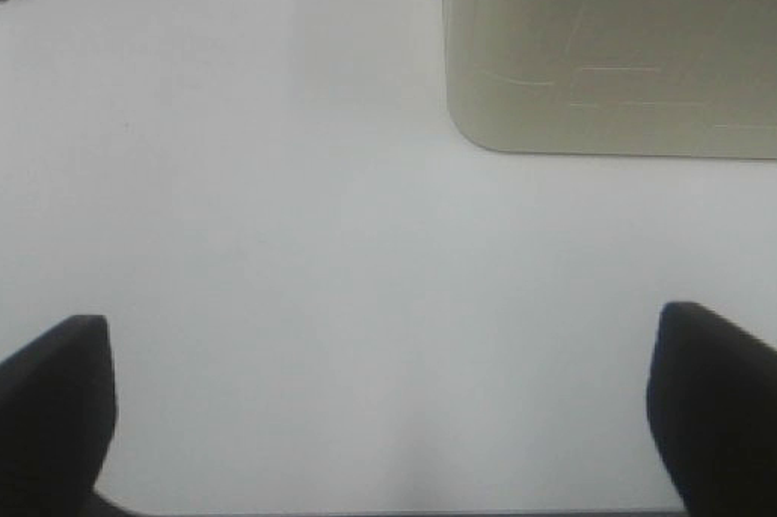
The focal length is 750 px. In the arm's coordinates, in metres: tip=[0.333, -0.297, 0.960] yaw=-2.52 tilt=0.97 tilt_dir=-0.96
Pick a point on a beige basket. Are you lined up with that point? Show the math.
Beige basket: at (649, 27)
Going straight down, the gripper lands: below the picture
Offset right in the picture ≈ 0.118 m
Offset up in the picture ≈ 0.181 m
Picture right, in the arm's axes = (cos(yaw), sin(yaw)) = (cos(-2.52), sin(-2.52)) = (-0.813, -0.582)
Picture up, in the arm's axes = (-sin(yaw), cos(yaw)) = (0.582, -0.813)
Move = offset right * picture right + offset up * picture up = 0.118 * (-0.813, -0.582) + 0.181 * (0.582, -0.813) = (0.009, -0.216) m
New position = tip + move = (0.333, -0.297) + (0.009, -0.216) = (0.342, -0.513) m
Distance to move = sqrt(0.009^2 + (-0.216)^2) = 0.216 m
Lined up (within 0.02 m)? 0.216 >= 0.02, so no
